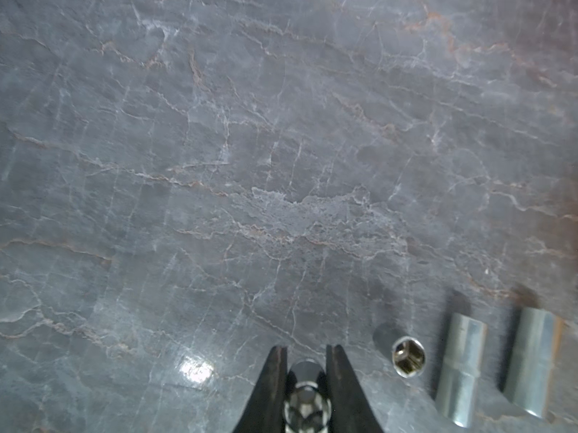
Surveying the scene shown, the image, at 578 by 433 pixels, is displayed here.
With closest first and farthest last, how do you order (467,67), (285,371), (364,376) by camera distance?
(285,371) → (364,376) → (467,67)

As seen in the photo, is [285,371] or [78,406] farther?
[78,406]

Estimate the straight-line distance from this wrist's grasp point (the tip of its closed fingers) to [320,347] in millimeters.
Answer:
42

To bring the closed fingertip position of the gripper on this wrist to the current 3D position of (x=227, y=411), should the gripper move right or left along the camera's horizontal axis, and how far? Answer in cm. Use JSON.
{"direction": "left", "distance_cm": 3.9}

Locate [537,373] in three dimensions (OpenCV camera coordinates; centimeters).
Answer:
(12.6, 7.4, 11.3)

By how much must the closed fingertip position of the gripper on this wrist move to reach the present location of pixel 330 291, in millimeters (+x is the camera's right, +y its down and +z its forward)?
(17, -12, 41)

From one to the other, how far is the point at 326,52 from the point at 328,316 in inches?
6.07

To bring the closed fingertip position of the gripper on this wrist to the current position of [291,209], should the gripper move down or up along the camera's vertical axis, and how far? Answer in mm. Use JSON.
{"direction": "up", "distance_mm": 55}

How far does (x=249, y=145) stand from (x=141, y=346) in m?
0.121

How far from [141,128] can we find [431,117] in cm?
18.0

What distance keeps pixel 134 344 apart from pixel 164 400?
0.106 ft

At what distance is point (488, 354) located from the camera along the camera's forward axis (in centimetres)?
12.7

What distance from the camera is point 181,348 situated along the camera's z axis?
0.135 meters

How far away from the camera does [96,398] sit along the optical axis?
133mm

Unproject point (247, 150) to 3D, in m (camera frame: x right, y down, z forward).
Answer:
(-0.025, -0.038, 0.150)

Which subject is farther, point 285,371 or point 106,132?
point 106,132

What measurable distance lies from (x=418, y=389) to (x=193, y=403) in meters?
0.121

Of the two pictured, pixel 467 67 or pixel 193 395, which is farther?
pixel 467 67

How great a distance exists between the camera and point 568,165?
14.0 centimetres

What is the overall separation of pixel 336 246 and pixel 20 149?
0.195 metres

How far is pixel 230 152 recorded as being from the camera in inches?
5.91

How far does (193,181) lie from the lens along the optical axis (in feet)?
0.487

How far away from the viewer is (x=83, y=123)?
0.514ft

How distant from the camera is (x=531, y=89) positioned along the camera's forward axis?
0.148 meters

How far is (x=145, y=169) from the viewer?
0.495 ft

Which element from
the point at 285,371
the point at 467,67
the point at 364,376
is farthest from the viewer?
the point at 467,67

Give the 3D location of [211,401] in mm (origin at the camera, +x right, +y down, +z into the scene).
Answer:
(-41, 91, 130)
